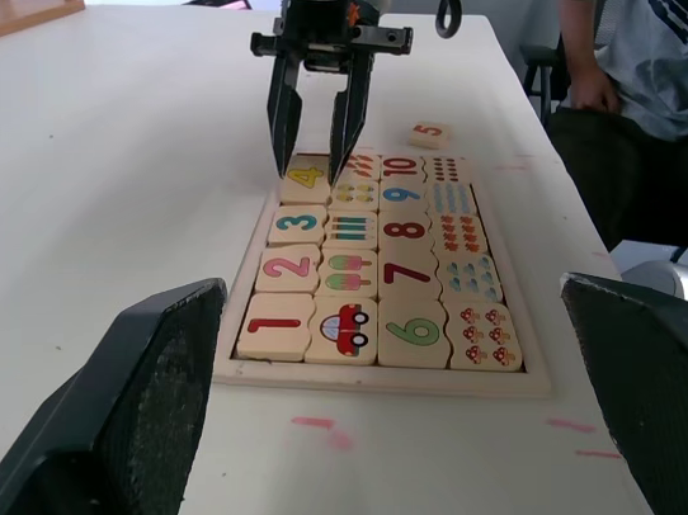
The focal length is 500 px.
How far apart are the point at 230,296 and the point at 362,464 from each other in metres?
0.097

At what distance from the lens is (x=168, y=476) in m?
0.072

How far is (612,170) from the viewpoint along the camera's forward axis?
87.5 centimetres

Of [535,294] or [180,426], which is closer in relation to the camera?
[180,426]

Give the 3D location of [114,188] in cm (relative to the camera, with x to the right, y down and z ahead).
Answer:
(-13.9, -4.2, 30.2)

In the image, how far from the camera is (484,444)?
0.550ft

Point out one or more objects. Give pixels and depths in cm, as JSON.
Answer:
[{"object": "person", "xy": [654, 38], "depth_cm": 85.0}]

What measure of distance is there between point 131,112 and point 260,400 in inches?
12.27

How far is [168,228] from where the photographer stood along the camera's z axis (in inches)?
10.57

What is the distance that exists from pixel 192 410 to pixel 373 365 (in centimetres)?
11.8

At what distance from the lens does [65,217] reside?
0.275 meters

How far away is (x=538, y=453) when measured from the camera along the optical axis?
165 mm

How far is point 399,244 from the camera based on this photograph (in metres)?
0.253

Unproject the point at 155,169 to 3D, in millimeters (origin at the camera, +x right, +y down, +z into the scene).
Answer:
(-122, -57, 322)

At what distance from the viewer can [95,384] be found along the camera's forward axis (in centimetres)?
6.1

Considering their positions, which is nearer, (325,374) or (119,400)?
(119,400)

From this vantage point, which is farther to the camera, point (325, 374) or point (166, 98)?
point (166, 98)
